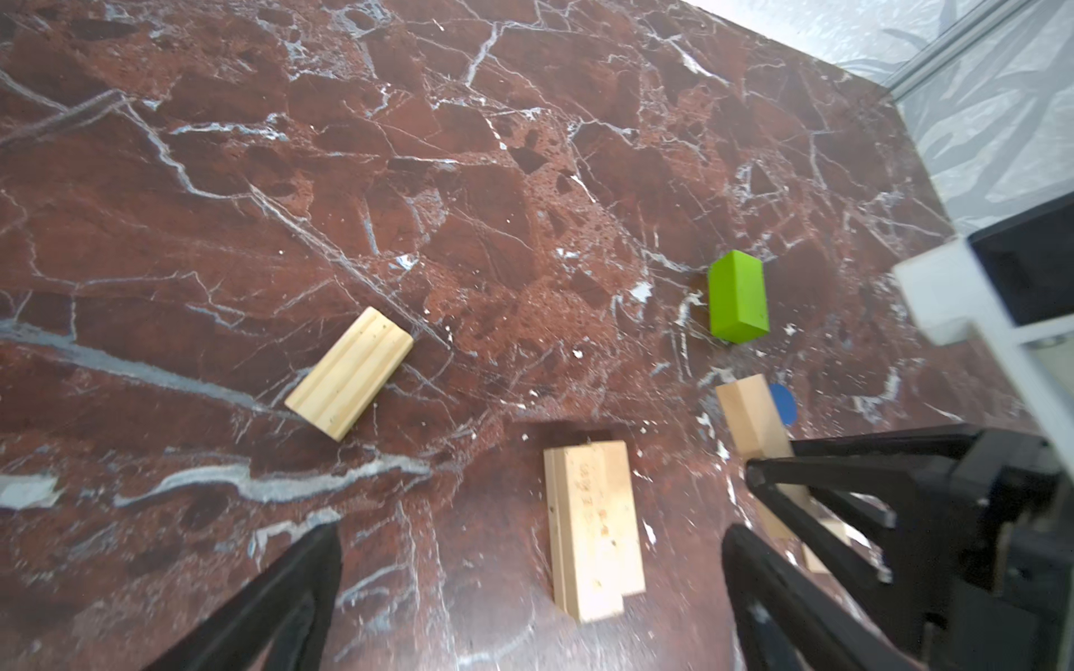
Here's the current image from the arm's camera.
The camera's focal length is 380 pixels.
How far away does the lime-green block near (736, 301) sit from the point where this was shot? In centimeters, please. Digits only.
28.8
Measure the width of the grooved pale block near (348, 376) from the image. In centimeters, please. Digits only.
3.1
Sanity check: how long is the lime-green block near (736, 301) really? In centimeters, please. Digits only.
6.9
